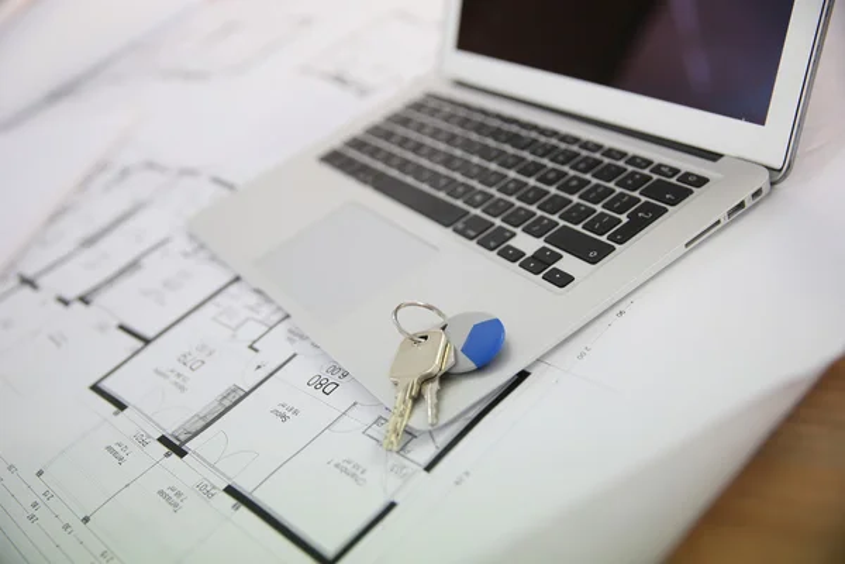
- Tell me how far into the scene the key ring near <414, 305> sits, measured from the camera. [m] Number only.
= 0.498
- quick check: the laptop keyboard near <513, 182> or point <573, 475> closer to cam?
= point <573, 475>
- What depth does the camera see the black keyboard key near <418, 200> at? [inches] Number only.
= 24.1
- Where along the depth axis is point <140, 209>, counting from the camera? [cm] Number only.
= 74.2
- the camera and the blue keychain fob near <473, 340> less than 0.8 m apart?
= yes
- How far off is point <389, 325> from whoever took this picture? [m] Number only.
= 0.522
